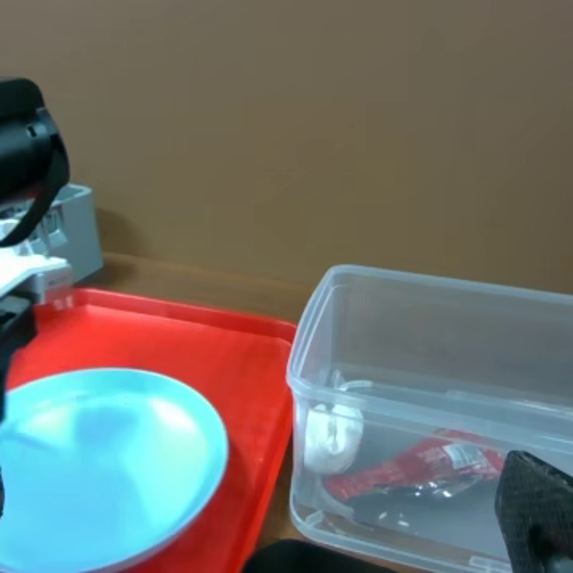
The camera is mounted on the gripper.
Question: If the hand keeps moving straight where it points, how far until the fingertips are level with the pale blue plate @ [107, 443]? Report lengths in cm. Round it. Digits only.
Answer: 21

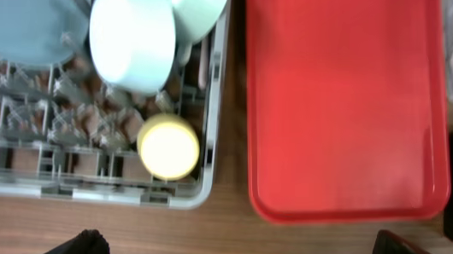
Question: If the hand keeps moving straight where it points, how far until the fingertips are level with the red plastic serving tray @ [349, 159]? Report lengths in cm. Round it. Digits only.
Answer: 28

